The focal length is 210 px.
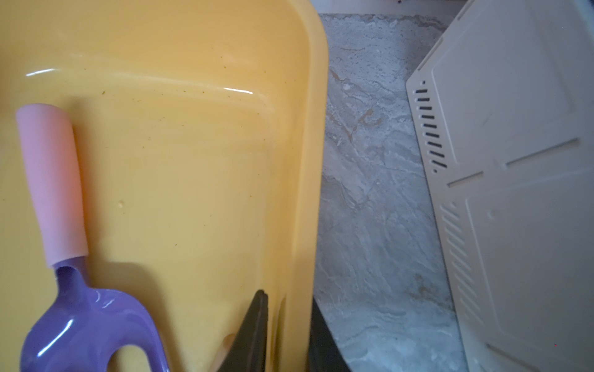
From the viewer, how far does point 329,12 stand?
0.183 meters

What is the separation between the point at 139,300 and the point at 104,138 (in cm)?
9.8

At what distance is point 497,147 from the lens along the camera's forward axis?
99 millimetres

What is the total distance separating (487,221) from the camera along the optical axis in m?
0.106

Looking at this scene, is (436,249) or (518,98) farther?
(436,249)

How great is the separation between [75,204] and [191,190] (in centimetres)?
6.5

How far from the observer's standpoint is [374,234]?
0.452ft

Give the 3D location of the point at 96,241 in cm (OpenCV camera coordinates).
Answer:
(-11.3, 3.3, 12.4)

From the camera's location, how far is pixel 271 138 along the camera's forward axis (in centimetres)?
14.3

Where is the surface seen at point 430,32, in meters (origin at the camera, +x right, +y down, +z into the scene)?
(0.124, -0.120, 0.176)

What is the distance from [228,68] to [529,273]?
0.603ft

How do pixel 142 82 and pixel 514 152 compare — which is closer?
pixel 514 152

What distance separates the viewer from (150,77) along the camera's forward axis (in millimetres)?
143

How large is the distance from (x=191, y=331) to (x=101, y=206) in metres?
0.089

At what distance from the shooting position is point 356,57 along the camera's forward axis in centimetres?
17.0

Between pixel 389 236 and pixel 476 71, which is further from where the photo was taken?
pixel 389 236

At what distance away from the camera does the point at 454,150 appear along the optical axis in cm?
12.3

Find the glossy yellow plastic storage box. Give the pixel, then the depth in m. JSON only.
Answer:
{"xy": [192, 161], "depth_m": 0.136}
